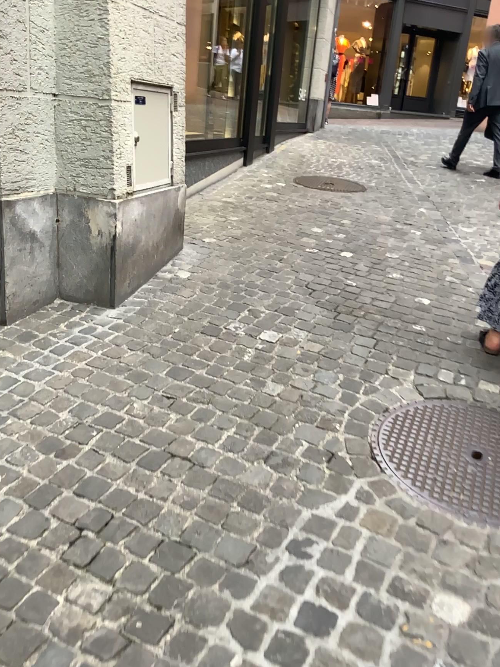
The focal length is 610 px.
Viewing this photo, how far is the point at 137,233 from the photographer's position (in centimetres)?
313

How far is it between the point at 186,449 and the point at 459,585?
3.08ft

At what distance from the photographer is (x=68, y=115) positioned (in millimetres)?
2774

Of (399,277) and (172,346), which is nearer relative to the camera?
(172,346)

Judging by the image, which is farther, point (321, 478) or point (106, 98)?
point (106, 98)

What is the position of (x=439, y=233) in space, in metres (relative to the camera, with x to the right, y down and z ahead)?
(1.49, -0.78, 4.76)

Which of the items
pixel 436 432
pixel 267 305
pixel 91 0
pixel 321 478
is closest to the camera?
pixel 321 478

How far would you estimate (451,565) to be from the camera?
5.55 ft

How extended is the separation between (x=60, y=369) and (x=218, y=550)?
1156 millimetres

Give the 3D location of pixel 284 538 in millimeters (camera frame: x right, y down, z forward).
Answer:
(97, 581, 1751)

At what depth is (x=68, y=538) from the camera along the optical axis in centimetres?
170

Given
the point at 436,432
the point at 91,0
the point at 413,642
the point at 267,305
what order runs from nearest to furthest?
the point at 413,642
the point at 436,432
the point at 91,0
the point at 267,305

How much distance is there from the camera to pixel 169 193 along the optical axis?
3.41 m

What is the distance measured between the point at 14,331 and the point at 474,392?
80.3 inches

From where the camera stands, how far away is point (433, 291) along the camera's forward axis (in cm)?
356

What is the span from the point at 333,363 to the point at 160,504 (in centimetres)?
112

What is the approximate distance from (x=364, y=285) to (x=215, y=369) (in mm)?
1329

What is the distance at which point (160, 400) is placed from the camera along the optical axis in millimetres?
2362

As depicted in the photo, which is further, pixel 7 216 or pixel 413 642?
pixel 7 216

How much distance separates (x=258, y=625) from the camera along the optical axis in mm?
1488

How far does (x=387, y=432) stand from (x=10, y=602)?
4.46 feet

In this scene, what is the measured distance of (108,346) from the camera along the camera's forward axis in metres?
2.72

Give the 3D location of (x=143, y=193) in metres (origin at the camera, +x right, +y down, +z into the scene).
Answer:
(-0.54, -0.71, 3.09)
